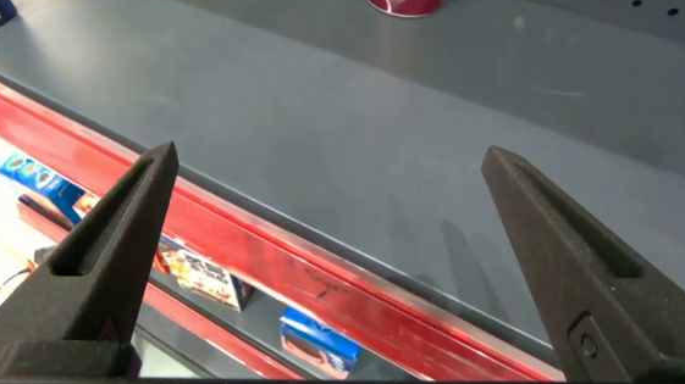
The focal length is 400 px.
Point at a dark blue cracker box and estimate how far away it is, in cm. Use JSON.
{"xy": [313, 341], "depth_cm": 47.9}
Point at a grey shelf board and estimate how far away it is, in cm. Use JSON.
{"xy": [332, 107], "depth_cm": 29.7}
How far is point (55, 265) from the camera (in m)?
0.078
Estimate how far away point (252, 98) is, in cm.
30.0
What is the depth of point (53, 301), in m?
0.070
